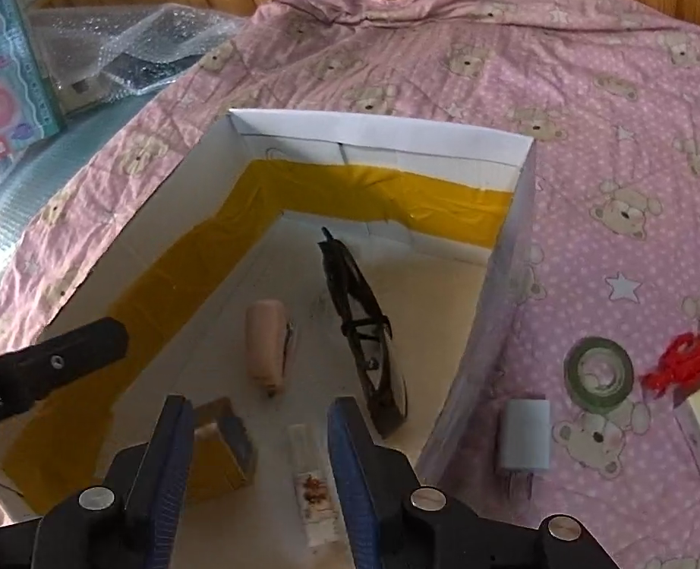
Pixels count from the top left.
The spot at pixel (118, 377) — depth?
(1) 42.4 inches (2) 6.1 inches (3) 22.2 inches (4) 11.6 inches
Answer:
4
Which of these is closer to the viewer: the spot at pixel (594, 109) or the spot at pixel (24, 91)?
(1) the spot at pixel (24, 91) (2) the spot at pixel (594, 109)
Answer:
2
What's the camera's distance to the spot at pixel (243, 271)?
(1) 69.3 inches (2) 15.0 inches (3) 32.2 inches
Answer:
2
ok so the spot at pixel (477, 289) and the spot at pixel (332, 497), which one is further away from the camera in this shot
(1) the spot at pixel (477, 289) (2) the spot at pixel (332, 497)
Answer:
1
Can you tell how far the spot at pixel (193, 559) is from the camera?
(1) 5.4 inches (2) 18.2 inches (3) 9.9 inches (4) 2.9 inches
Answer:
3
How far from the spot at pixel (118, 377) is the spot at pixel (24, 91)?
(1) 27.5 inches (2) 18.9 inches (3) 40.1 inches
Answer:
1
